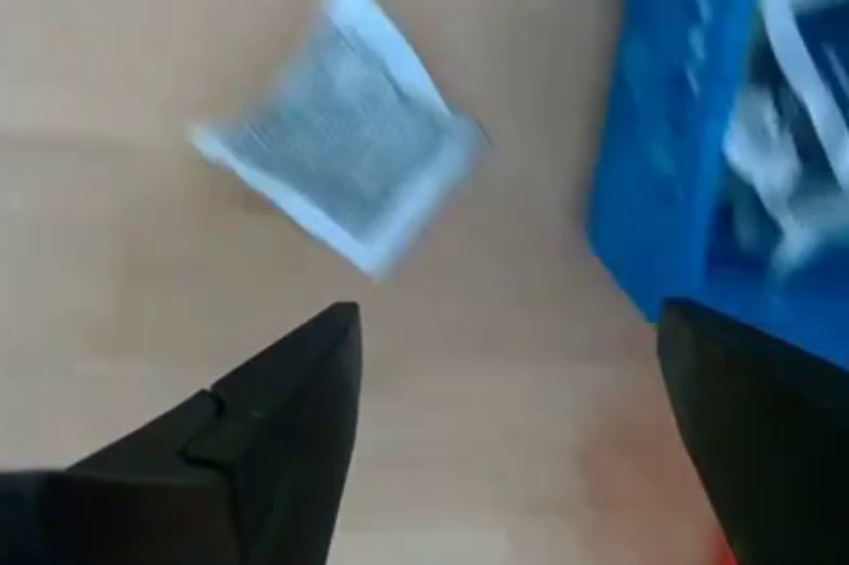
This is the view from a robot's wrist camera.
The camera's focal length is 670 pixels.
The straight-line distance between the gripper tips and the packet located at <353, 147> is 5.4 cm.
